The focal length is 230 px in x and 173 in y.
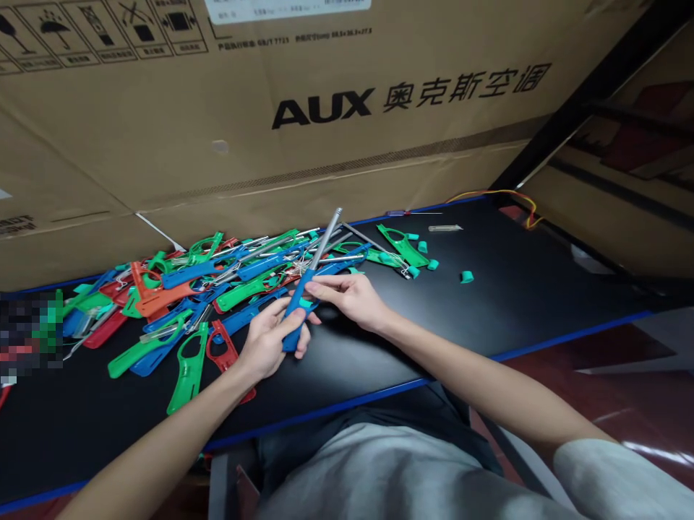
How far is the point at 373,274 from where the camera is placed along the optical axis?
0.442 metres

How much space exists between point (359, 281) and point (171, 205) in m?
0.323

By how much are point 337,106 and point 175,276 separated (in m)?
0.390

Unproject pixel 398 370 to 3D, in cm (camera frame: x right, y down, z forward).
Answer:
(7.0, 20.8, 33.7)

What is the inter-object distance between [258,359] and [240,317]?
0.126m

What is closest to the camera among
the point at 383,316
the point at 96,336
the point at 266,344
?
the point at 266,344

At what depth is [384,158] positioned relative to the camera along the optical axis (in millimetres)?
398

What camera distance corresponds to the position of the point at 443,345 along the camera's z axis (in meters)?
0.289

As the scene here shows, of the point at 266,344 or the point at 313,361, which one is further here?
the point at 313,361

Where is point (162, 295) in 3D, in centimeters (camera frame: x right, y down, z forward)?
(-29.6, 7.4, 33.1)

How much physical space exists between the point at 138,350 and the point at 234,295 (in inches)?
6.54

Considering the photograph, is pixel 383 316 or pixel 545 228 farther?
pixel 545 228

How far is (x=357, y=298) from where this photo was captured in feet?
0.921

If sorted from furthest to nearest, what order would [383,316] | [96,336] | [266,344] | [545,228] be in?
[545,228] > [96,336] > [383,316] > [266,344]

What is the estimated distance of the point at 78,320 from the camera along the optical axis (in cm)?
32.6

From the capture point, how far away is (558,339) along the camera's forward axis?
0.380 metres

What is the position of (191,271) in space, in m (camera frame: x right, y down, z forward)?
(-0.257, 0.025, 0.349)

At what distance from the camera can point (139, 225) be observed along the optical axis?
33.5 centimetres

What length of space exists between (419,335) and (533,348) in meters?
0.205

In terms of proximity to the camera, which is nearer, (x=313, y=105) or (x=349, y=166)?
(x=313, y=105)

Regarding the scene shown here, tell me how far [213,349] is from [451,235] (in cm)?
52.1

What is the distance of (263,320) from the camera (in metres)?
0.291

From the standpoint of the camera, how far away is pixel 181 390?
0.286 m
